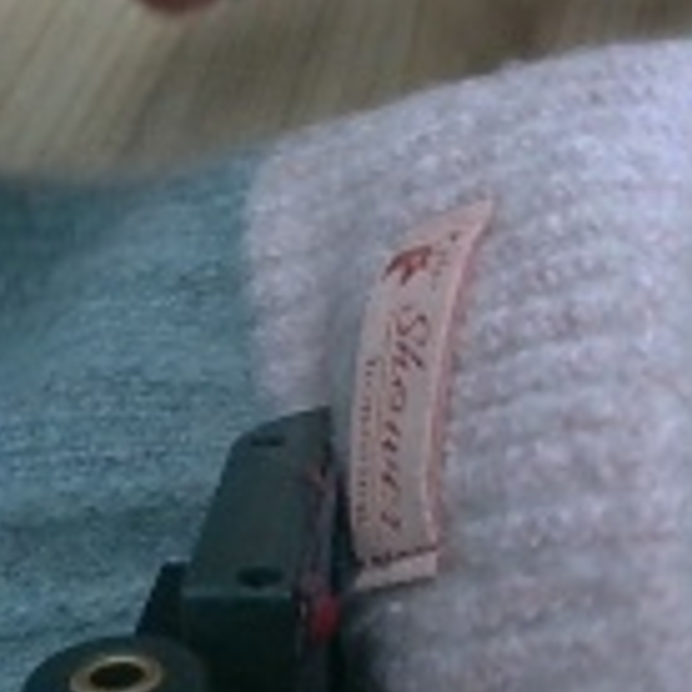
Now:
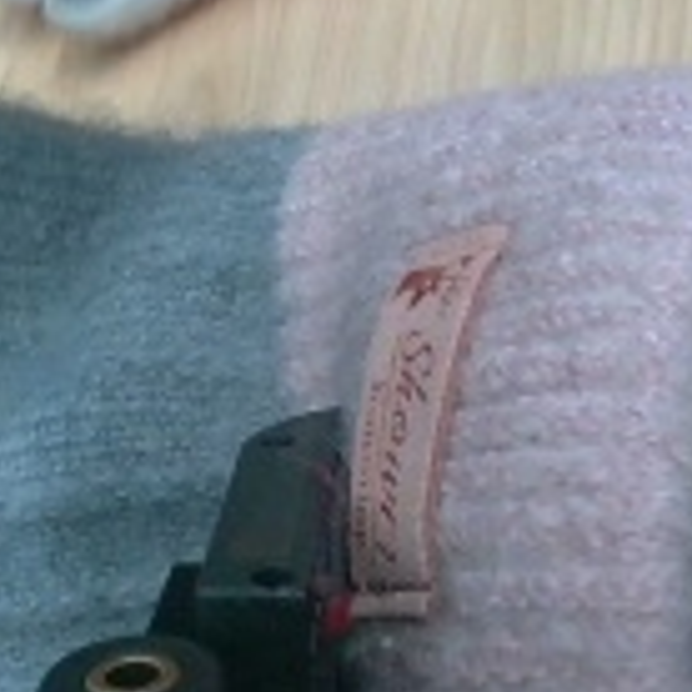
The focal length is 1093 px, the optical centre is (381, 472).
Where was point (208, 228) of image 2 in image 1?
moved
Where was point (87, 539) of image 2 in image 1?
moved
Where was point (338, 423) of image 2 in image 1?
moved
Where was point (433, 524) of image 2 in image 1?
moved
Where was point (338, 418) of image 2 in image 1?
moved
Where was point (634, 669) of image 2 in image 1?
moved
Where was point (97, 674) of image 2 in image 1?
on the gripper
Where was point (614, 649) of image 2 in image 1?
moved
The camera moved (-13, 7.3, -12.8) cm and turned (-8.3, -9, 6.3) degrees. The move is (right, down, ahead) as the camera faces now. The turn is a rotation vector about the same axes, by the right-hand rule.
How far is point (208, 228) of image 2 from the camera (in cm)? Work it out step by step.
Match in image 1: it moved, so can't triangulate
Estimated depth ≈ 12.8 cm
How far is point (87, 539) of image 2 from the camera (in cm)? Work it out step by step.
Match in image 1: it moved, so can't triangulate
Estimated depth ≈ 11.3 cm
